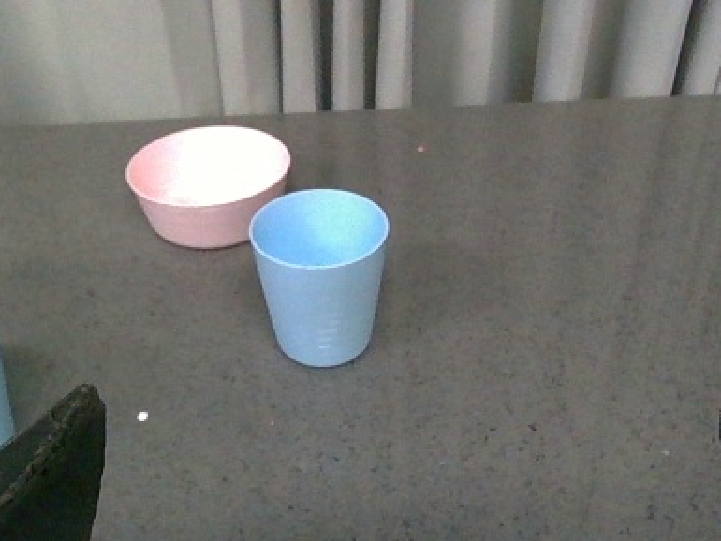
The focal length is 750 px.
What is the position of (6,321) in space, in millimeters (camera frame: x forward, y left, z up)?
(469, 224, -32)

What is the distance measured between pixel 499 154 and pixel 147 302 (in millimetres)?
329

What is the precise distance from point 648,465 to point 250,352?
0.737 feet

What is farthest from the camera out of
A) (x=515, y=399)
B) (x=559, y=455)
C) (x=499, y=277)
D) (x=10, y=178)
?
(x=10, y=178)

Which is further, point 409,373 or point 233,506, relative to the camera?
point 409,373

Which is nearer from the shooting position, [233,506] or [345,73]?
[233,506]

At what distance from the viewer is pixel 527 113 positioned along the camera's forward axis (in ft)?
2.348

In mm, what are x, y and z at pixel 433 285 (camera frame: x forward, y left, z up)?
(495, -48, -10)

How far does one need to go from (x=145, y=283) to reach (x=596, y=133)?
42.5 centimetres

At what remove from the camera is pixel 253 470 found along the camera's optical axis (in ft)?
1.228

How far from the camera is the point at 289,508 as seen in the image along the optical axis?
14.07 inches

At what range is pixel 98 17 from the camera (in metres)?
0.654

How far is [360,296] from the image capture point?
40.5 cm

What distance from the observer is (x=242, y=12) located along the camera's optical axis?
646 millimetres

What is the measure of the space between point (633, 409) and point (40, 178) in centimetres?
48.9

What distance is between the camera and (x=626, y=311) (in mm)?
473

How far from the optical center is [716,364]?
436mm

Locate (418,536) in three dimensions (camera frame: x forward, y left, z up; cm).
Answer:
(34.6, -2.6, -12.1)

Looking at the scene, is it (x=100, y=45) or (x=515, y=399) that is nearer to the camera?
(x=515, y=399)

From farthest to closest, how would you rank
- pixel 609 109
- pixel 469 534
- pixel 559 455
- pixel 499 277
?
pixel 609 109 > pixel 499 277 > pixel 559 455 > pixel 469 534

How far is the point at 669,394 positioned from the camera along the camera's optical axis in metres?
0.416

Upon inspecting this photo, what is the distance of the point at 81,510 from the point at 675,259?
0.497m

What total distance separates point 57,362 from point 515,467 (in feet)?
0.876
